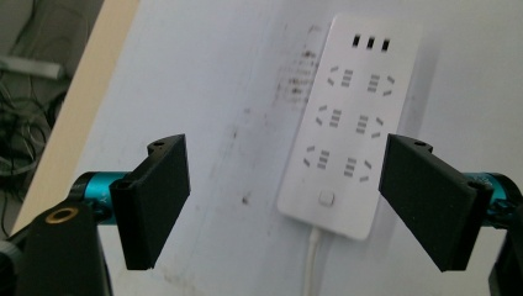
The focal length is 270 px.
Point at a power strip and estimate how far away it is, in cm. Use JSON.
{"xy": [329, 194], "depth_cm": 24.6}
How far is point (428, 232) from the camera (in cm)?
8.3
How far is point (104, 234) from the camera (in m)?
0.33
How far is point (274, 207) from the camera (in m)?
0.29
